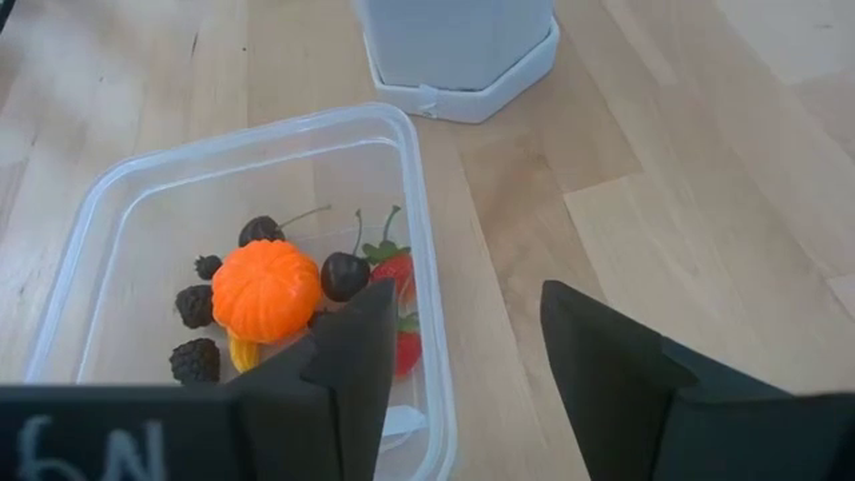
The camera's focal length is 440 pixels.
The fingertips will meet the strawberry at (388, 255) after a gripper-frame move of 30mm to the left, 29mm down and 109mm forward.
